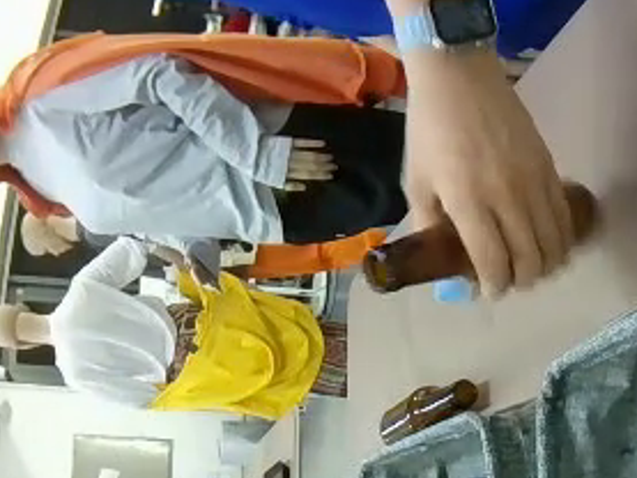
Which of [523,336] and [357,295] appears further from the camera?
[357,295]

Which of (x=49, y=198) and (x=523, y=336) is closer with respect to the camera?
(x=523, y=336)

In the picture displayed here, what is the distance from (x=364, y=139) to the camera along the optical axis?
4.862 feet

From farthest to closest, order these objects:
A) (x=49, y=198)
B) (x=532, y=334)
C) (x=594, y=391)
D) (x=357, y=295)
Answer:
(x=49, y=198) → (x=357, y=295) → (x=532, y=334) → (x=594, y=391)

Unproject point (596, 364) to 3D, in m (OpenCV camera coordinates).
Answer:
(0.154, 0.068, 0.441)

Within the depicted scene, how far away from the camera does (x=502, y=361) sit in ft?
2.382

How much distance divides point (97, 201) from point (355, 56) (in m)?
0.521

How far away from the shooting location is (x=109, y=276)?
105.08 inches

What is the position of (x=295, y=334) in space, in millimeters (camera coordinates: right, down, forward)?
(-78, 314, 2754)

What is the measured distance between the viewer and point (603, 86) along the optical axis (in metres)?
0.596

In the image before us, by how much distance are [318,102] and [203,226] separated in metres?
0.312

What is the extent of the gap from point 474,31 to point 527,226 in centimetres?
12.1

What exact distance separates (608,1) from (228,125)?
0.870m

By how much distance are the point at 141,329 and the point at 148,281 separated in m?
0.232

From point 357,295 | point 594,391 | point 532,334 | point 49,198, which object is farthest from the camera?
point 49,198

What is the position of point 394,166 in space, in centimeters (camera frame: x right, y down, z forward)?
(13.4, -13.1, 149.5)

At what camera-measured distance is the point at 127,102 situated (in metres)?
1.366

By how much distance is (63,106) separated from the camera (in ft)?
4.411

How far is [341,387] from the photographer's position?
265.7cm

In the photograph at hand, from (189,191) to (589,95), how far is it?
0.960 meters

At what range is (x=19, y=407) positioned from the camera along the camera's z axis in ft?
18.818

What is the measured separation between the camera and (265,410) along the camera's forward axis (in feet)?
9.031
